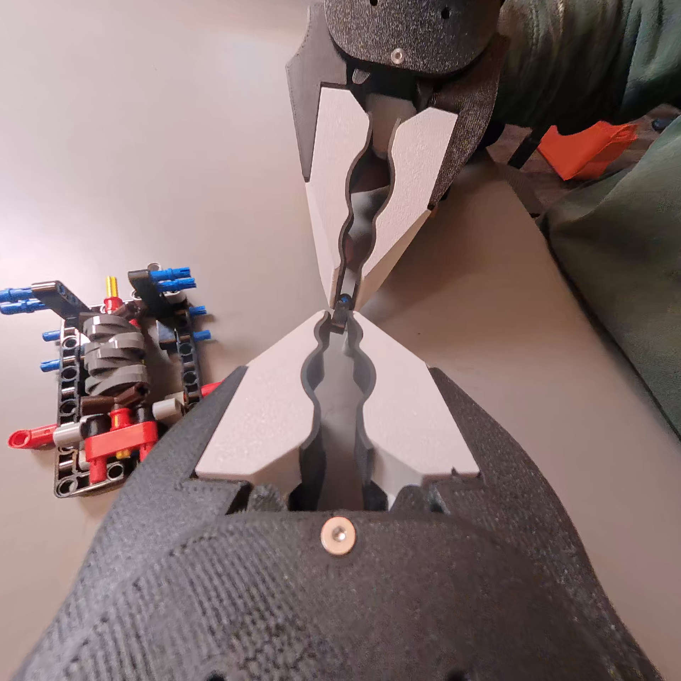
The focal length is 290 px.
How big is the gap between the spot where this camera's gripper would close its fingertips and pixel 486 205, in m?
0.205

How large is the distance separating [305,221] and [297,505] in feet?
0.595

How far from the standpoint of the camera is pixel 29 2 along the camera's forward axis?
0.817 feet

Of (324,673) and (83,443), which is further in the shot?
(83,443)

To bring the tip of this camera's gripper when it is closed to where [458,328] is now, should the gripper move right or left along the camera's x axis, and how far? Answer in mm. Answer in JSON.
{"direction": "right", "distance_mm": 81}

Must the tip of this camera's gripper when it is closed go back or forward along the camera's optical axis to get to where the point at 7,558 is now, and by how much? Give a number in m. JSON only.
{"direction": "back", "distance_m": 0.045}

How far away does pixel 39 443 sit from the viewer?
0.386ft

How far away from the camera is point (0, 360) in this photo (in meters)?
0.134

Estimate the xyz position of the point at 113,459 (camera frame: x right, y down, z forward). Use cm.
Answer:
(-9.4, 4.9, 11.9)

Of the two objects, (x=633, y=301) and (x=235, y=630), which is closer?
(x=235, y=630)

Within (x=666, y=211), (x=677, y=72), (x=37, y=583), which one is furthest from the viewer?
(x=677, y=72)

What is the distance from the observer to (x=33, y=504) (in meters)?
0.116

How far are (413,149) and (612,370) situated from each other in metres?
0.213

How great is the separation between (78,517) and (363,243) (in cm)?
21.3

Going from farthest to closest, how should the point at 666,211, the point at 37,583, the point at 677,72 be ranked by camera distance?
1. the point at 677,72
2. the point at 666,211
3. the point at 37,583

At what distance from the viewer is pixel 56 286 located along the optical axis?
0.374 feet

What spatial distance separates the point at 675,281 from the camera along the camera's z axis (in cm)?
17.7

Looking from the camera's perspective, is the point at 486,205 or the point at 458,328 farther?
the point at 486,205

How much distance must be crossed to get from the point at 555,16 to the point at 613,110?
4.55 inches

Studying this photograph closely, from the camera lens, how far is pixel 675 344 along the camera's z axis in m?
0.177

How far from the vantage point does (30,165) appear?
0.182 m

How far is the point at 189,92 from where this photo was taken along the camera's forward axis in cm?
24.4

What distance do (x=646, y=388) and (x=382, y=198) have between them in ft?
0.799

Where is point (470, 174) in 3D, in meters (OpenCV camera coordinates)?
(0.127, -0.162, 0.278)

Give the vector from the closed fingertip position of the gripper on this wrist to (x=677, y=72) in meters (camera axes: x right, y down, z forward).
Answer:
(0.258, -0.191, 0.066)

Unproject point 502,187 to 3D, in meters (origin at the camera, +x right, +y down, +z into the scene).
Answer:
(0.159, -0.150, 0.280)

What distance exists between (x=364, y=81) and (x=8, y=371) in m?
0.212
